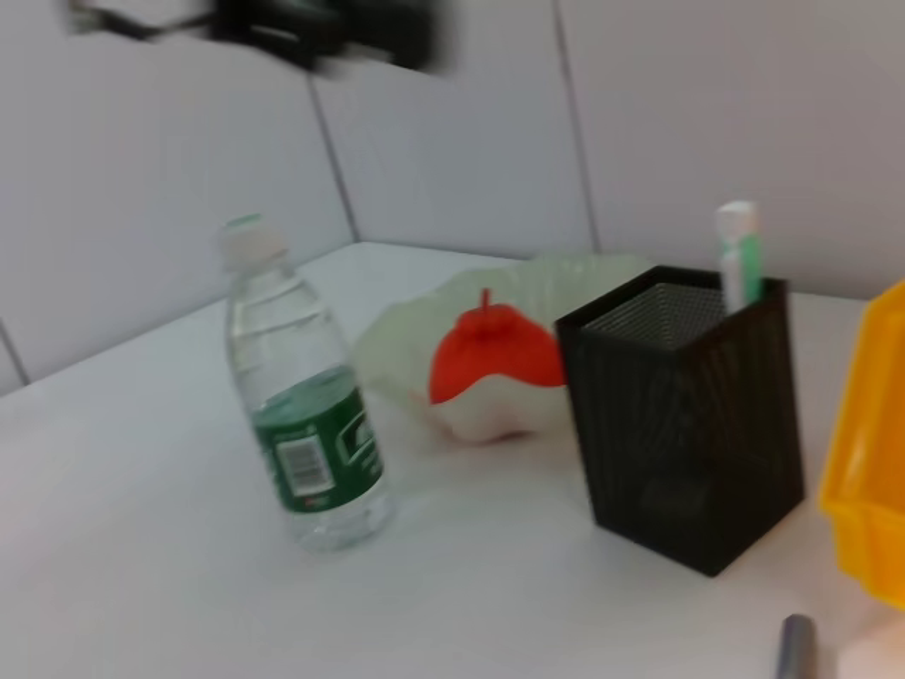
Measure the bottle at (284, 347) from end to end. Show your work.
Real span ≈ 17.8 cm
Edge pixels: (237, 220), (356, 542)
Span in pixels = √((356 − 237)² + (542 − 220)²) = 343 px
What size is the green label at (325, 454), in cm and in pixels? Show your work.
Real span ≈ 5.5 cm
Edge pixels: (272, 472), (374, 438)
Span in pixels = √((374 − 272)² + (472 − 438)²) = 108 px
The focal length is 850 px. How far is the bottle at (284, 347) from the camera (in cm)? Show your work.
Distance from the camera = focal length × real span ÷ span in pixels = 850 × 17.8 ÷ 343 = 44.1 cm
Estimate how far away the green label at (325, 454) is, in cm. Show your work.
Distance from the camera = focal length × real span ÷ span in pixels = 850 × 5.5 ÷ 108 = 43.3 cm
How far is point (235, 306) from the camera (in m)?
0.43
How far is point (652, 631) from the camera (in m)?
0.35
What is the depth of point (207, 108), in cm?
93.8
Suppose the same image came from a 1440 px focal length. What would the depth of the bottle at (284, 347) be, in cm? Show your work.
Distance from the camera = focal length × real span ÷ span in pixels = 1440 × 17.8 ÷ 343 = 74.7 cm
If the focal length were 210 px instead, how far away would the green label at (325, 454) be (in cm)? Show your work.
Distance from the camera = focal length × real span ÷ span in pixels = 210 × 5.5 ÷ 108 = 10.7 cm
